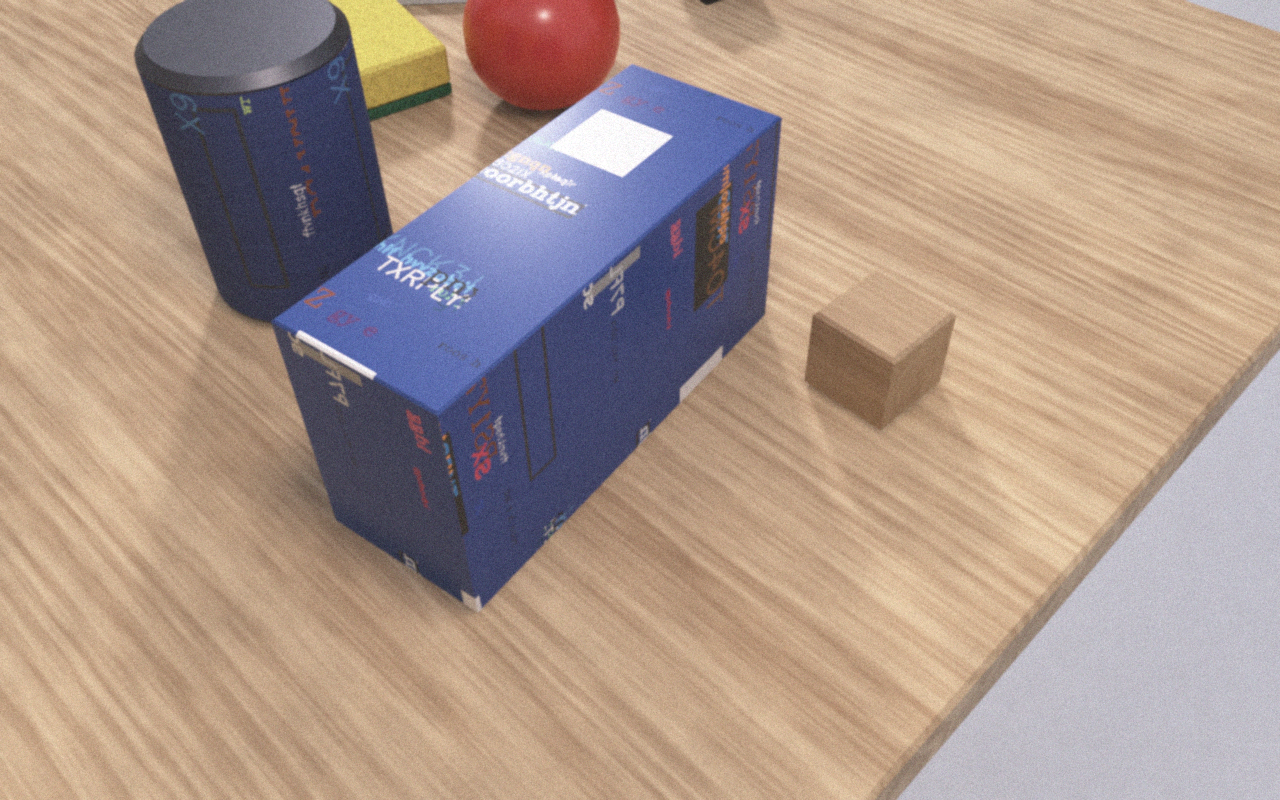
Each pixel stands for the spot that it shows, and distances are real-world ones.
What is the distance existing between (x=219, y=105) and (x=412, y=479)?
15.2cm

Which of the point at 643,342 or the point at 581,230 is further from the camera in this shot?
the point at 643,342

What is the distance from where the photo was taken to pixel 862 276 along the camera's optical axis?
471 millimetres

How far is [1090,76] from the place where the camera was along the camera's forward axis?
0.579m

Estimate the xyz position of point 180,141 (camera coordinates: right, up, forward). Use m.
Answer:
(-0.160, 0.090, 0.396)

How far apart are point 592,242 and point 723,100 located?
0.296 ft

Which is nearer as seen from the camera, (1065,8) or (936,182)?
(936,182)

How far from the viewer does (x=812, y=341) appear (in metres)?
0.411

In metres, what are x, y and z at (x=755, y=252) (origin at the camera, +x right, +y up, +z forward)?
(0.043, 0.054, 0.419)

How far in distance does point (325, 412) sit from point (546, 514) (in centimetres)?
7.8

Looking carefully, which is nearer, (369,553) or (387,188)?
(369,553)

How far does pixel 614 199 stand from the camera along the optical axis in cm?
35.7

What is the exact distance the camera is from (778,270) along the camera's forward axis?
0.474 m

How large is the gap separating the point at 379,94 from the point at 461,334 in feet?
0.922

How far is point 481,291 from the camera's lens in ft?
1.071

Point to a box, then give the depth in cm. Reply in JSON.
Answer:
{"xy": [535, 326], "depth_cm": 31.6}

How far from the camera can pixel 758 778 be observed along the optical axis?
1.045 ft

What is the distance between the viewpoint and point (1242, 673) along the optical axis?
4.022 feet
